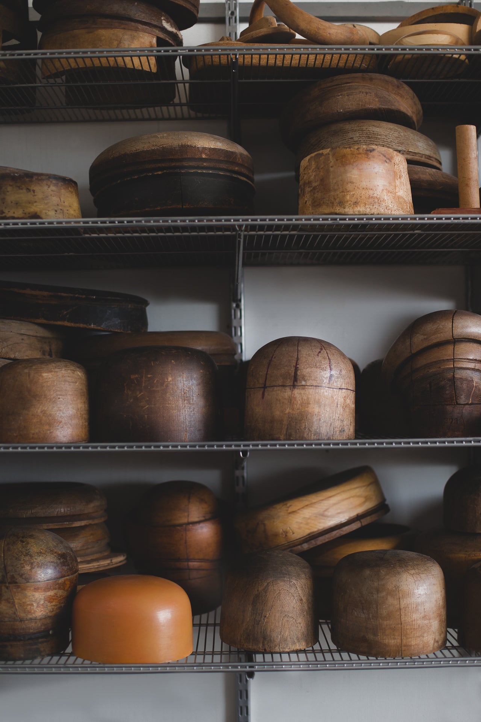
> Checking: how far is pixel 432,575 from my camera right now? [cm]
The depth is 131.0 cm.
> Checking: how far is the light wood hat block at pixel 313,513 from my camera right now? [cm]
The depth is 145.7 cm.
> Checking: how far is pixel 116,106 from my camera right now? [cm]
The depth is 171.4 cm.
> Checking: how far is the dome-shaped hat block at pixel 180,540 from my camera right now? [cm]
The depth is 146.4 cm.
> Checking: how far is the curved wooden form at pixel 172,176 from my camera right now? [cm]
The depth is 143.3 cm.
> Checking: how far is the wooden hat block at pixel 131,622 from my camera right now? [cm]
The depth is 127.9 cm.
